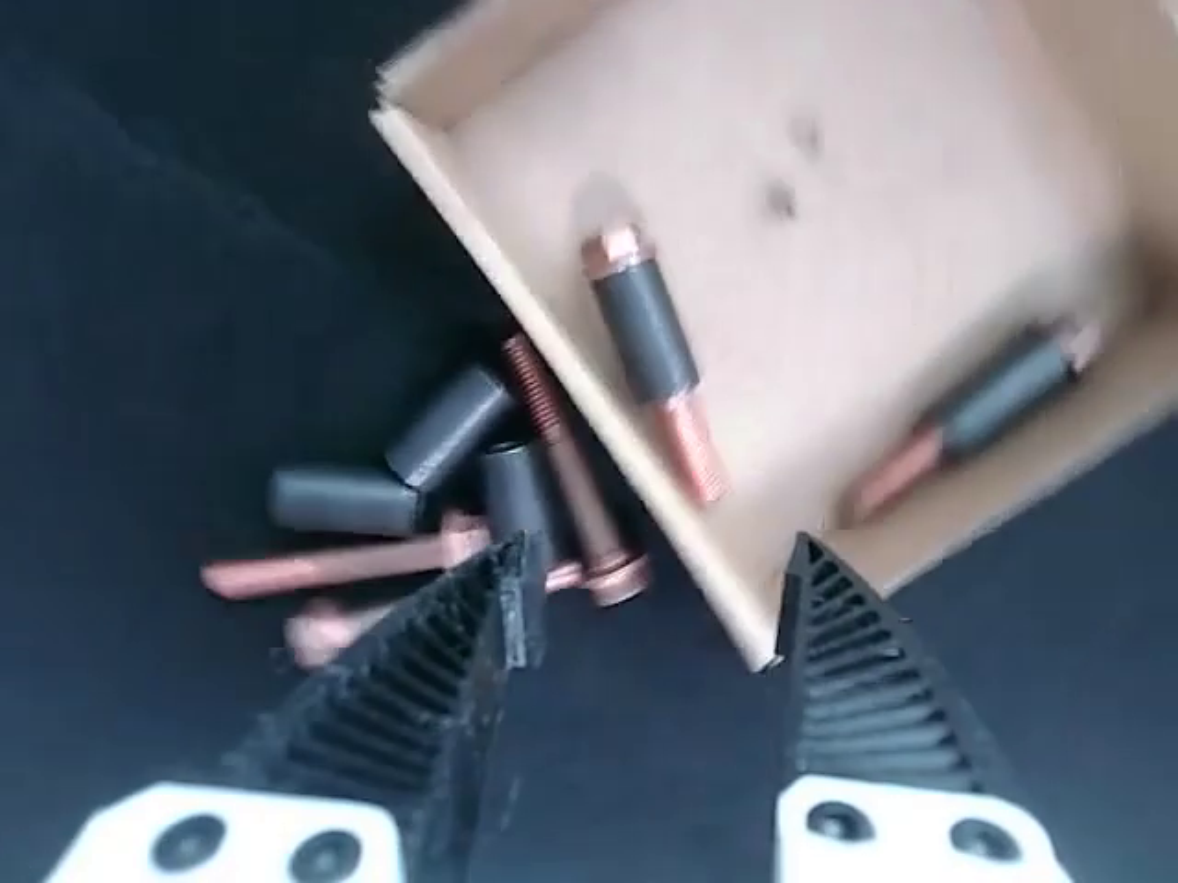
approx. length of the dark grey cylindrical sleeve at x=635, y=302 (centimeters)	3.5
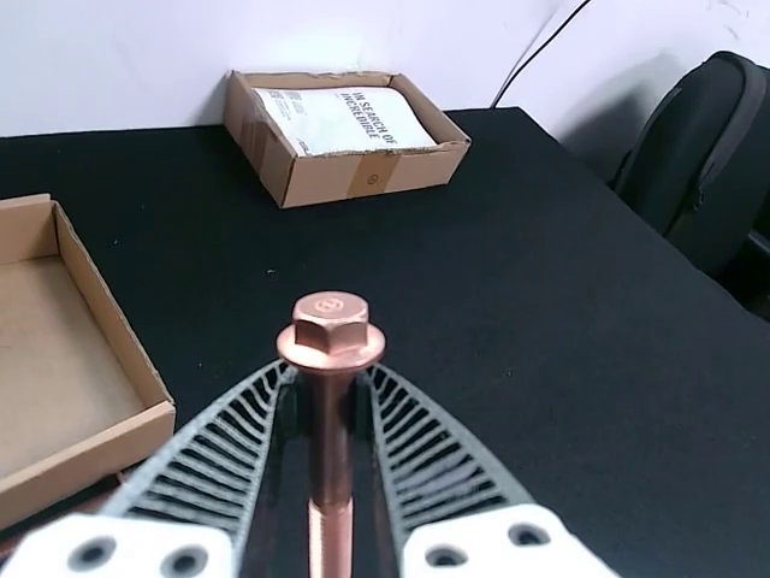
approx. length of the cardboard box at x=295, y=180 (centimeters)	21.3
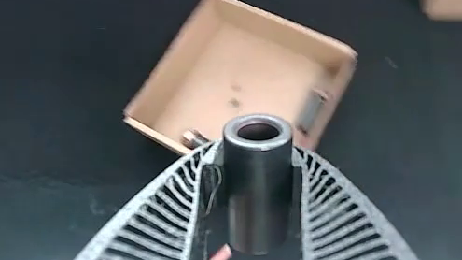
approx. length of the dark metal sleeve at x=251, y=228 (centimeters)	4.1
